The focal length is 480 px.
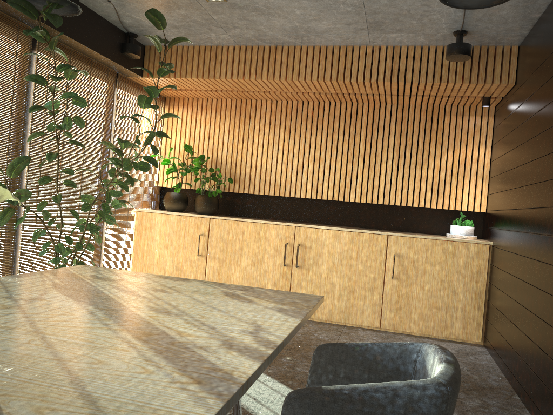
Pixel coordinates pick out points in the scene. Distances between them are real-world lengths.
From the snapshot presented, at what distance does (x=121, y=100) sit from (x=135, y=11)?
1.50 meters

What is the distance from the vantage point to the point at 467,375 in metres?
4.67

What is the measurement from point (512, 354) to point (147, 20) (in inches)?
206

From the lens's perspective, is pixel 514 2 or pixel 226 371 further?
pixel 514 2

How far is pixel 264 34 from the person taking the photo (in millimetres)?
5656

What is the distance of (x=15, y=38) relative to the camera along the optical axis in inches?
184

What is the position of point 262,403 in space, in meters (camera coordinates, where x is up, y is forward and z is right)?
(-1.47, 3.59, -0.10)

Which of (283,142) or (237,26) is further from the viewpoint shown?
(283,142)

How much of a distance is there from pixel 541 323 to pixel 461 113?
3598mm

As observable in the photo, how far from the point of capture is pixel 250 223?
6.61 meters

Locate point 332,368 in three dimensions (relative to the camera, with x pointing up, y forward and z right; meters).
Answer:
(-0.77, 2.31, 0.27)

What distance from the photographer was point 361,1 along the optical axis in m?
4.56

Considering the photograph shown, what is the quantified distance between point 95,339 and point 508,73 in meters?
5.30

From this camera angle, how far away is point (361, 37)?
5482mm

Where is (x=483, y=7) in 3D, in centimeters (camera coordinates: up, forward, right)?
(146, 348, 151)

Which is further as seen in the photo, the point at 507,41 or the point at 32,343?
the point at 507,41

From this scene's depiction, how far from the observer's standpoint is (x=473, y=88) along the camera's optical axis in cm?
563

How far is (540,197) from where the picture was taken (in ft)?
13.3

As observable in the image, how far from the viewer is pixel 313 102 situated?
708 cm

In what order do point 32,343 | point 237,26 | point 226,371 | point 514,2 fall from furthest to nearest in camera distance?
point 237,26, point 514,2, point 32,343, point 226,371

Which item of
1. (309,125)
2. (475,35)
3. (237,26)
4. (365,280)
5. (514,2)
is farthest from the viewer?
(309,125)

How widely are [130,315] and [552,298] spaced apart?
3019 millimetres

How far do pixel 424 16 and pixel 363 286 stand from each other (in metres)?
3.29
